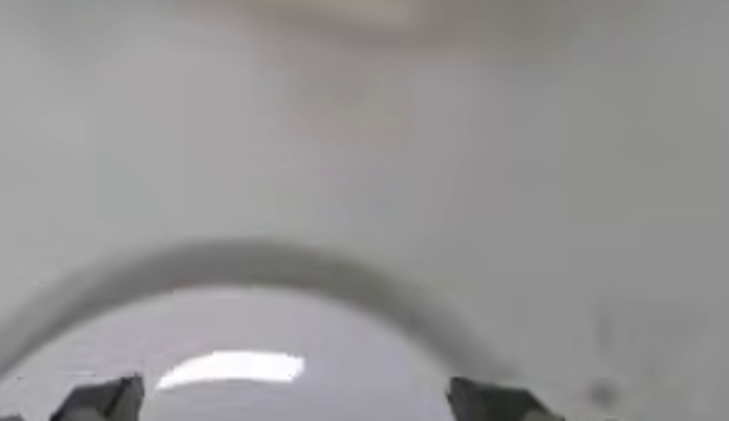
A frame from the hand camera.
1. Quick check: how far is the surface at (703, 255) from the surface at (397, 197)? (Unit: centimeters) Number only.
17.0
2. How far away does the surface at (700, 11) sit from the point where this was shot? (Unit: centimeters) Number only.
47.3
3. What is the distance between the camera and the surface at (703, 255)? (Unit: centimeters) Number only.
45.4
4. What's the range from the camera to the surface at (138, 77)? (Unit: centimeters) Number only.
39.4
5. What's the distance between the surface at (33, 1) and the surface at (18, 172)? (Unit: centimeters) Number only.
8.9
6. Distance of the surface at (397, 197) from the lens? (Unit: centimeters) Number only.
41.7
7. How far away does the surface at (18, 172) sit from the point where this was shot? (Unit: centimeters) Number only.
37.5
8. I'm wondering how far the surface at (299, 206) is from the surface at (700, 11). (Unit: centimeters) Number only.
25.5
